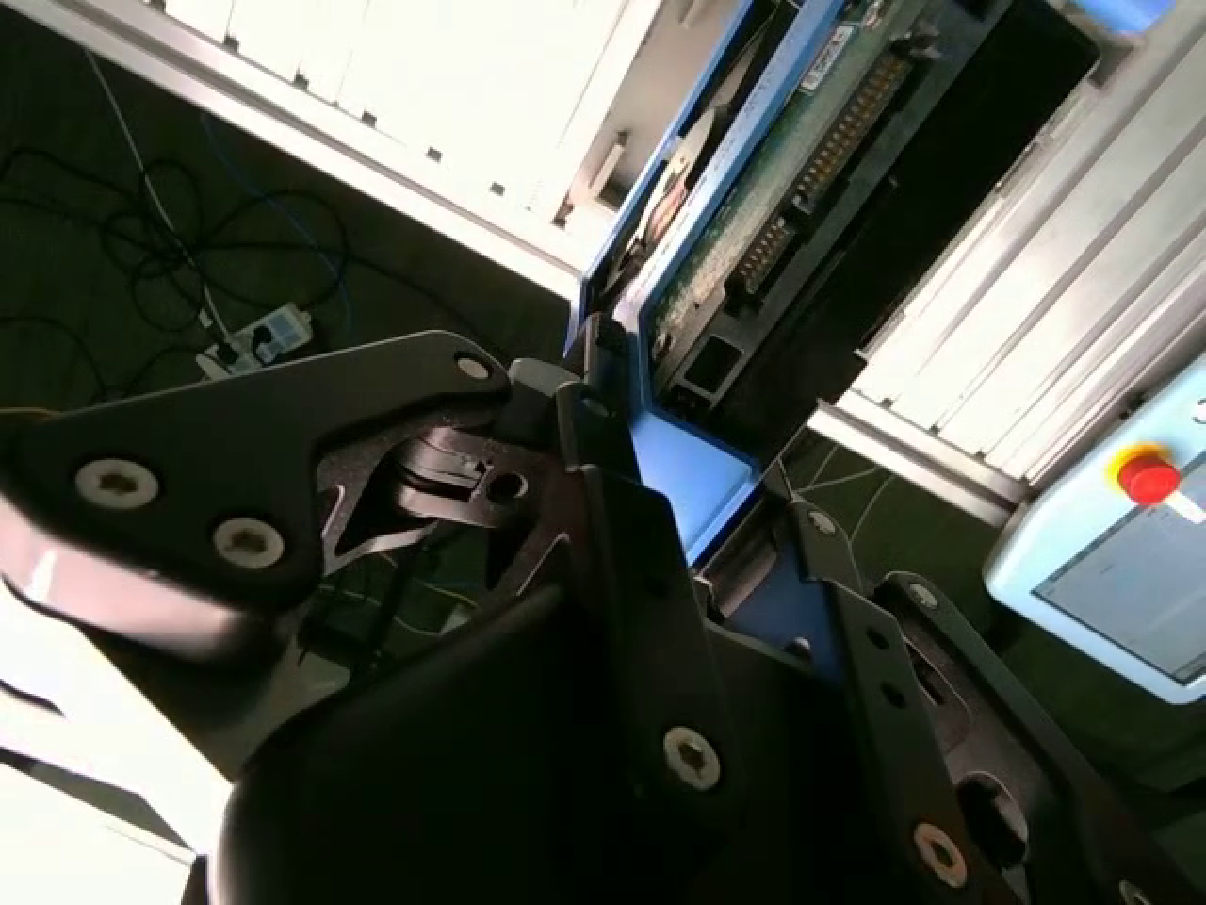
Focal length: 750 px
[INFO] grip width for the red button: 1 inch
